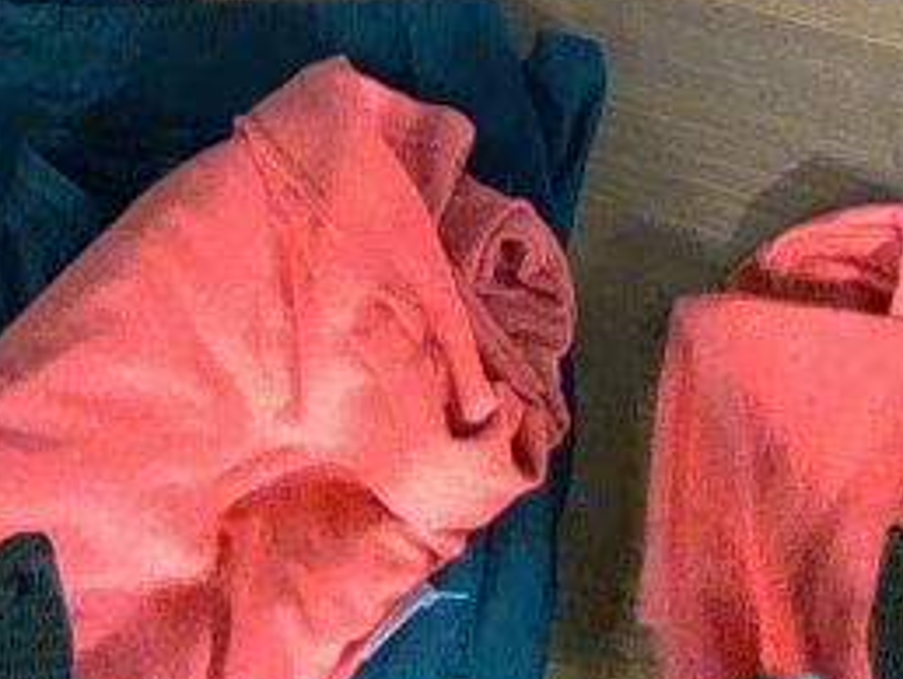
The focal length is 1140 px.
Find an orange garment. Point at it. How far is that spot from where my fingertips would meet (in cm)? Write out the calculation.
Where the fingertips would meet: at (467, 590), depth ≈ 9.5 cm
Orange garment: at (260, 411), depth ≈ 39.0 cm
Ahead = object depth − fingertip depth = 39.0 − 9.5 = 29.5 cm
Right of the fingertips ≈ -7.4 cm
Down from the fingertips ≈ 4.3 cm
Straight-line distance = √(ahead² + right² + down²) = √(29.5² + (-7.4)² + 4.3²) = 30.7 cm
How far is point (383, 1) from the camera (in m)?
0.46
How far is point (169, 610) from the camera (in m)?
0.37
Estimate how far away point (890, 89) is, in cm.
49.4
